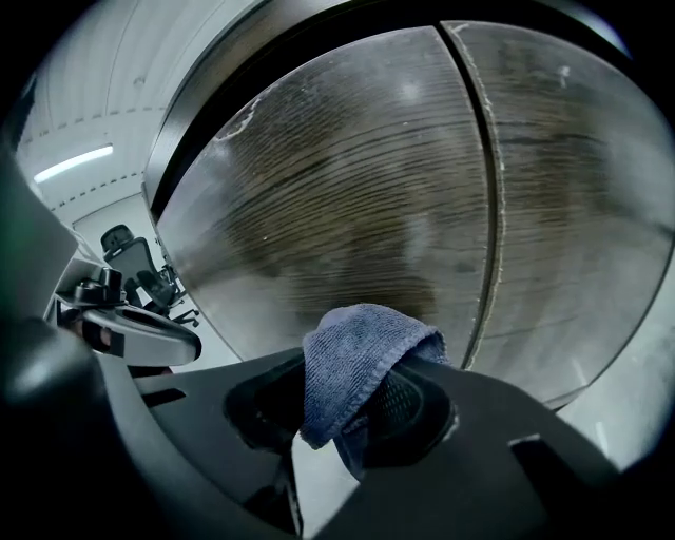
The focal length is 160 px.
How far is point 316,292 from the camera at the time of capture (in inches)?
4.58

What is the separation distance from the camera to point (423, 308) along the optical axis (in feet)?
0.31

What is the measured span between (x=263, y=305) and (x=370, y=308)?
0.11 m

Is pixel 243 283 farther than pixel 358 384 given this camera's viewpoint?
Yes

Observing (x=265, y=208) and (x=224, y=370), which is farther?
(x=265, y=208)

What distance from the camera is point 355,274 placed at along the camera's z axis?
99mm

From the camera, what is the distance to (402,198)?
6.9 centimetres

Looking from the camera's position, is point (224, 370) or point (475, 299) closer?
point (224, 370)

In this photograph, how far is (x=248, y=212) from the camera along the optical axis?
0.326 ft

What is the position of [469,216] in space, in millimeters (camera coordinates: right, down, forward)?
(63, -26, 62)

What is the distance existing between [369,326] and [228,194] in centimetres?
13.0

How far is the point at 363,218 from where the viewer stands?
0.265 feet

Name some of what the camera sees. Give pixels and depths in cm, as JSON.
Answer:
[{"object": "cabinet door", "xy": [348, 191], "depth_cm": 7.6}]

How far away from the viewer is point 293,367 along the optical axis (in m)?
0.07

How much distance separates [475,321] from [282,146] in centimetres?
16.2

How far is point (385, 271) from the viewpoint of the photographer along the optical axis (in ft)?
0.30

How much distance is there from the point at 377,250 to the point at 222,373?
95 millimetres

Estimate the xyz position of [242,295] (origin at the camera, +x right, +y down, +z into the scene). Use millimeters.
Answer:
(-102, 27, 151)
